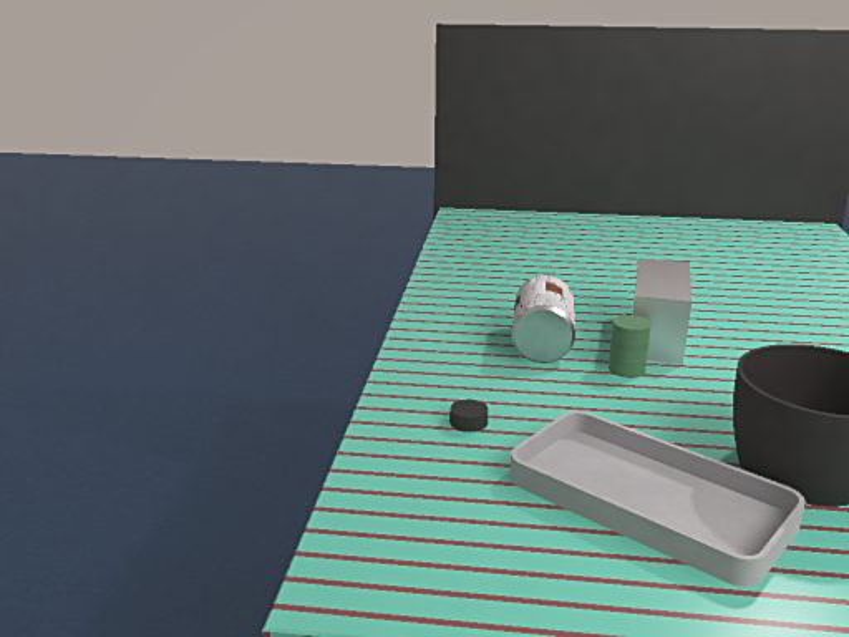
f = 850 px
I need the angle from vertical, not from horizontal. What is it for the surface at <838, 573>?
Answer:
around 90 degrees
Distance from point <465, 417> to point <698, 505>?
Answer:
around 9 inches
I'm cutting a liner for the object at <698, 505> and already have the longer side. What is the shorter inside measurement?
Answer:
around 4 inches
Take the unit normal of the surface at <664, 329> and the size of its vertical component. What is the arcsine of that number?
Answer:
around 0 degrees
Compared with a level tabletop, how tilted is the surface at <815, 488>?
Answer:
around 75 degrees
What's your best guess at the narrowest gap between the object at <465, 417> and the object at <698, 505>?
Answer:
around 3 inches
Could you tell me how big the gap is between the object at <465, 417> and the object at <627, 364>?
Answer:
around 7 inches
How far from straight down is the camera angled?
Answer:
around 67 degrees
